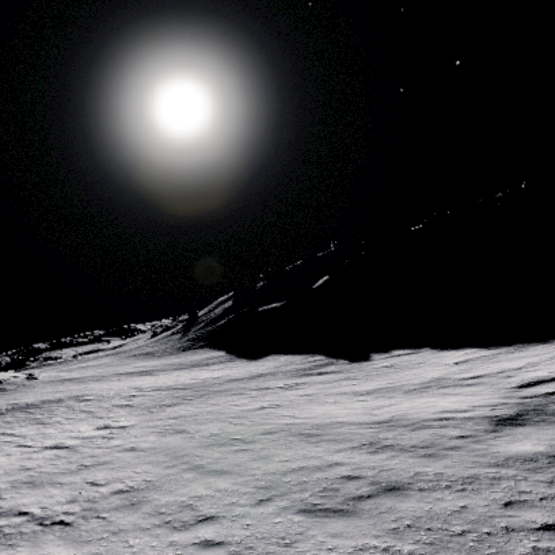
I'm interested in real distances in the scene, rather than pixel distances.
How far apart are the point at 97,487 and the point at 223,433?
562 cm

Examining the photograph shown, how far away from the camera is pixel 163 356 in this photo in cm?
5879

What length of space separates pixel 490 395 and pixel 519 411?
274 centimetres

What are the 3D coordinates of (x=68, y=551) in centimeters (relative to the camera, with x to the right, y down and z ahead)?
(-399, 532, 736)

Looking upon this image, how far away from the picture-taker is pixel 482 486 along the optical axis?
9433mm

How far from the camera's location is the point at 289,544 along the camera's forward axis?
739 cm

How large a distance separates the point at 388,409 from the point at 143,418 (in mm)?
11249

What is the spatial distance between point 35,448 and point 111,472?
6119mm

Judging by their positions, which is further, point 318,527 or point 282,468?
point 282,468

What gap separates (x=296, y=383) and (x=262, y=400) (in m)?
4.84

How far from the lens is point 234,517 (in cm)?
856

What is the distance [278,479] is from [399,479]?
9.29 ft

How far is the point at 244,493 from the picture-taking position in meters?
9.84

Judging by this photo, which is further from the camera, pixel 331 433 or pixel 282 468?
pixel 331 433

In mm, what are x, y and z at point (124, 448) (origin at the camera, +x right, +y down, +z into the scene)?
(-5600, 6363, 14624)

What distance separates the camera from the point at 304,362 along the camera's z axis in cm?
3522

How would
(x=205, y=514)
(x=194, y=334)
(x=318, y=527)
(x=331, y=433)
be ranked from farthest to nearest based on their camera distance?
(x=194, y=334) > (x=331, y=433) > (x=205, y=514) > (x=318, y=527)

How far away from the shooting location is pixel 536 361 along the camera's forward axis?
2187cm

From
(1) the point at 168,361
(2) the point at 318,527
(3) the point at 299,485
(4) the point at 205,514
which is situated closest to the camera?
(2) the point at 318,527

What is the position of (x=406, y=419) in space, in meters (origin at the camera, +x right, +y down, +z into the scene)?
(4.33, 5.11, 15.37)

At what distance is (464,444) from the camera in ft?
40.2

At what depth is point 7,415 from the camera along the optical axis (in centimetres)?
2445

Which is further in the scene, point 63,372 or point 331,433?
point 63,372
